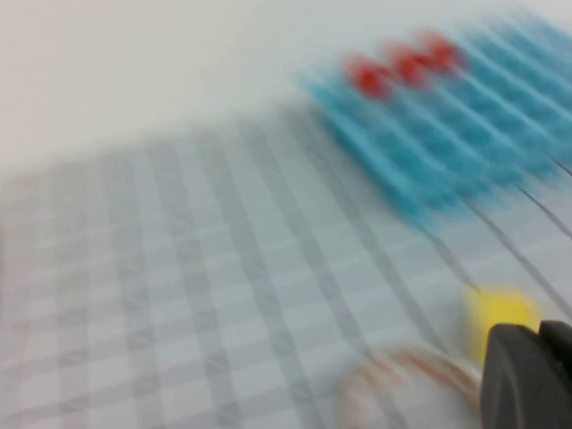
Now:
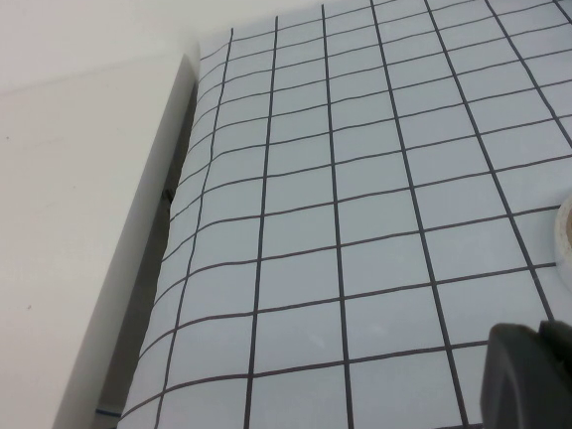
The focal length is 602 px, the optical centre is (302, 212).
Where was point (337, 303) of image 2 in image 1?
out of view
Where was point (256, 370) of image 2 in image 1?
out of view
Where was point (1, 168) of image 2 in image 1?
out of view
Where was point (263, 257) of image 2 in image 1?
out of view
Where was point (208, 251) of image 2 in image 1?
out of view
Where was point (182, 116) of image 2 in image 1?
out of view
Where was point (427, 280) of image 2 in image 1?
out of view
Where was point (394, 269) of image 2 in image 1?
out of view
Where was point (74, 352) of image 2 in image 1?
out of view
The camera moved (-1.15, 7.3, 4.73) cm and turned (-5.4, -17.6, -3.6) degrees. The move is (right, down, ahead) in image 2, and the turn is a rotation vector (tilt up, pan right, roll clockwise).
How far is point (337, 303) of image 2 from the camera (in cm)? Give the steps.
In image 1: out of view, so can't triangulate
Depth by eye ≈ 30.9 cm
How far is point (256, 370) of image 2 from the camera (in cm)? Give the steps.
In image 1: out of view, so can't triangulate
Depth by eye ≈ 29.0 cm
